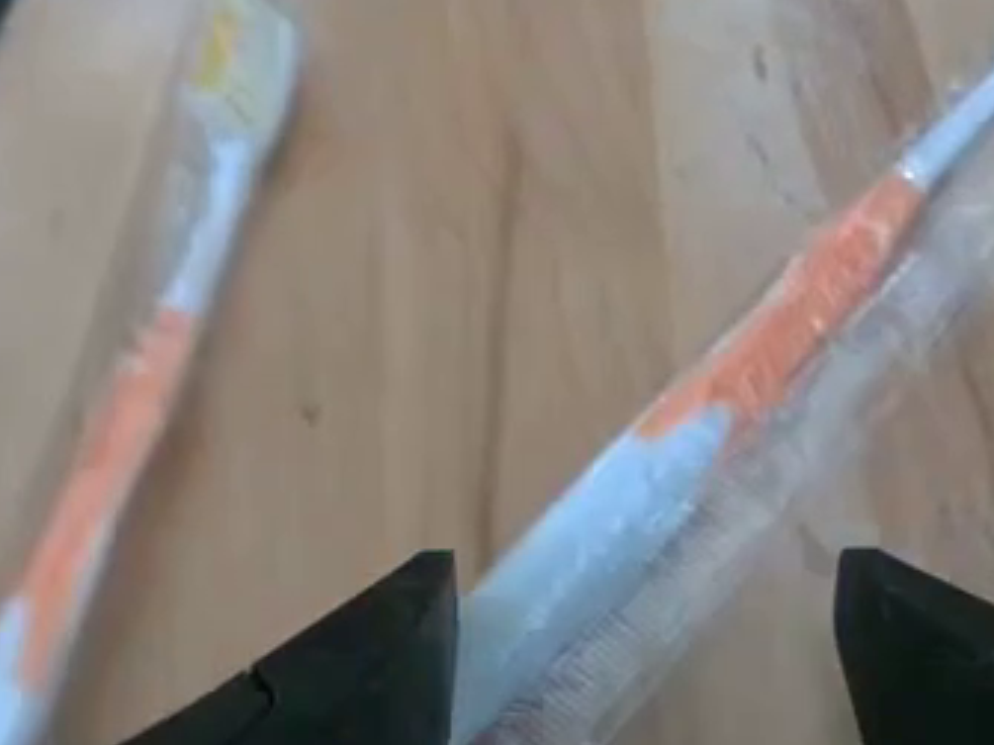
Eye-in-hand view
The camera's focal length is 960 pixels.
> Locate an orange wrapped toothbrush with one point. Write "null" for anything that's not in the picture.
<787, 372>
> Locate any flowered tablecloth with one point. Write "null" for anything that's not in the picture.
null
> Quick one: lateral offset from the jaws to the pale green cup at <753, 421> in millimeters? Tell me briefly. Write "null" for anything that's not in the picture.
null
